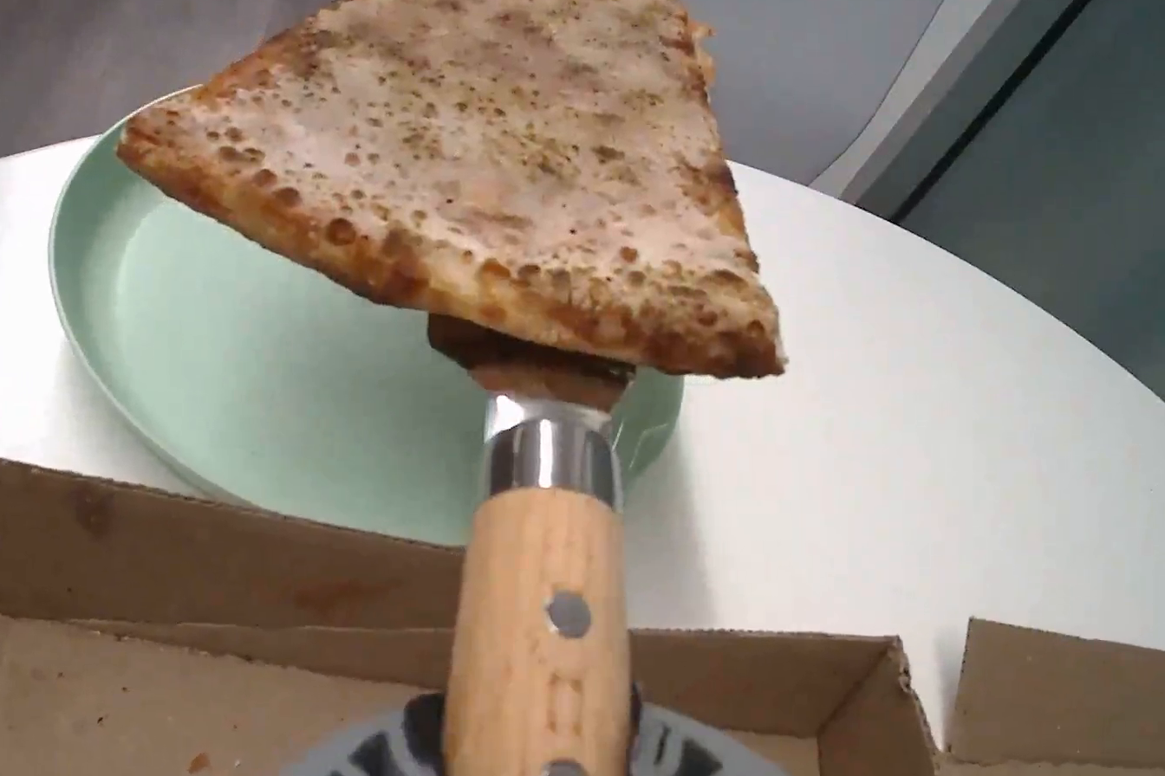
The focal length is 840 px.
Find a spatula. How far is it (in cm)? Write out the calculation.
Pixel: (538, 705)
Opposite edges: (444, 726), (630, 721)
Size in pixels = √((630 - 444)² + (726 - 721)²) = 186 px
True size ≈ 2.1 cm
Depth = focal length × true size / size in pixels = 840 × 2.1 / 186 = 9.5 cm
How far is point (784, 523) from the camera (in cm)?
27.5
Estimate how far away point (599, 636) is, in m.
0.098
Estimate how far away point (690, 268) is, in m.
0.153
